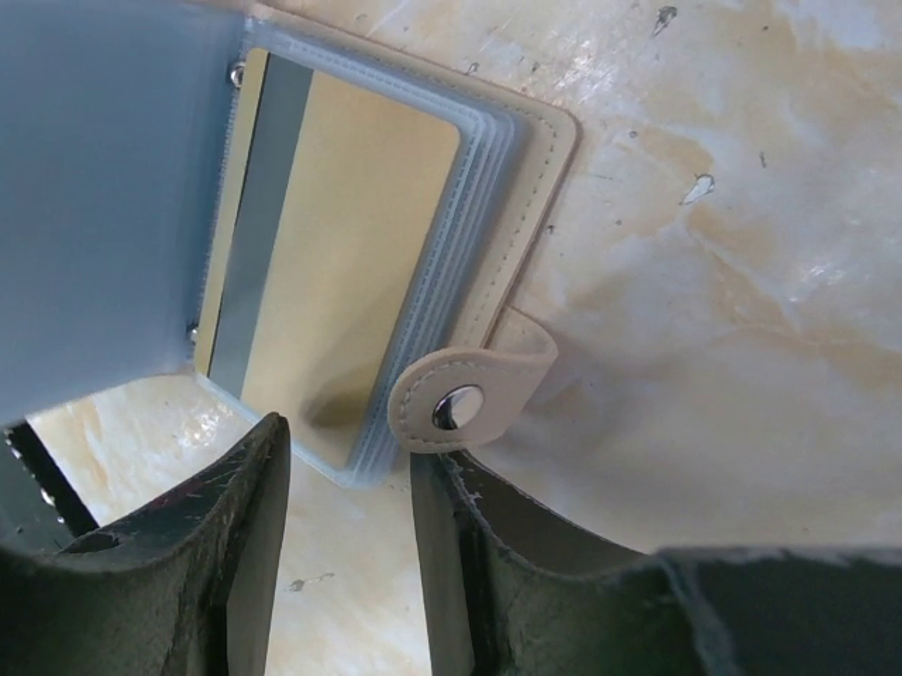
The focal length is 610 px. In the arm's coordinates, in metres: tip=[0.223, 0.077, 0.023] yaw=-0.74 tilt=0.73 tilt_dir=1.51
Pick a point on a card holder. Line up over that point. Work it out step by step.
Card holder: pixel (23, 214)
Where the gripper would land: (349, 426)
Gap right in the image: about -0.054 m
Gap up in the image: about 0.051 m
Image right, in the arm's axes = (cos(yaw), sin(yaw)) = (cos(-0.74), sin(-0.74)) = (0.738, -0.674)
Image up, in the arm's axes = (-sin(yaw), cos(yaw)) = (0.674, 0.738)
Move = gap right * image right + gap up * image up = -0.054 * (0.738, -0.674) + 0.051 * (0.674, 0.738) = (-0.005, 0.074) m
Goal = tip + move = (0.223, 0.077) + (-0.005, 0.074) = (0.218, 0.151) m
Length of the move = sqrt((-0.005)^2 + 0.074^2) = 0.074 m
Lined up to begin with (within 0.02 m)? 0.074 >= 0.02, so no
